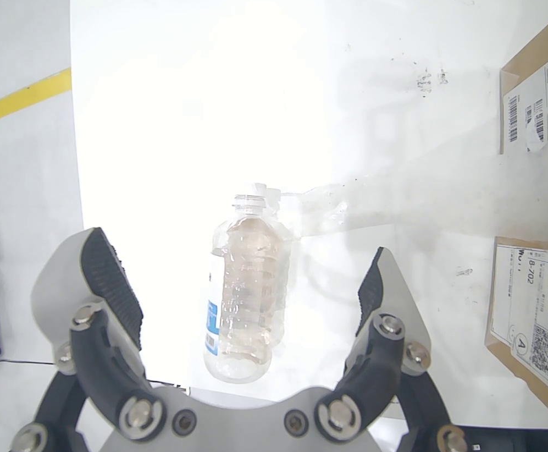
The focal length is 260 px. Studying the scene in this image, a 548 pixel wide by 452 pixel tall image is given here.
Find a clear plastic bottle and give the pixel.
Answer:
(245, 297)

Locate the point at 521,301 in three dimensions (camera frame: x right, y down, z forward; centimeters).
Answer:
(17.3, 5.2, 18.8)

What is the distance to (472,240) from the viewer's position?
238mm

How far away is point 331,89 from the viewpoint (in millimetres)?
256

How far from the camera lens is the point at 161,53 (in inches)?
11.32

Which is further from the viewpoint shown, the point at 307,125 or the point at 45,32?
the point at 45,32

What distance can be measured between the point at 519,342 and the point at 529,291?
3.7 cm

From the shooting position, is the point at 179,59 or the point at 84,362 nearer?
the point at 84,362

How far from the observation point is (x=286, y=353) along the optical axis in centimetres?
27.4

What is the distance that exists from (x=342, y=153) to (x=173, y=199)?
0.610 feet

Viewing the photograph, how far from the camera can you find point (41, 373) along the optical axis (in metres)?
1.16

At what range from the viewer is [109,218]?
0.31 meters

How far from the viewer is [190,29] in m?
0.28

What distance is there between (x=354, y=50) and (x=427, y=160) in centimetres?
12.0

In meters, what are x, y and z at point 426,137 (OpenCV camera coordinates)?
(0.132, -0.077, 0.242)

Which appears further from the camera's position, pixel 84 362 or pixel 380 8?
pixel 380 8

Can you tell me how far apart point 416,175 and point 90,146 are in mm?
372

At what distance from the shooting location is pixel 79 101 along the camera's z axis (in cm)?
31.3
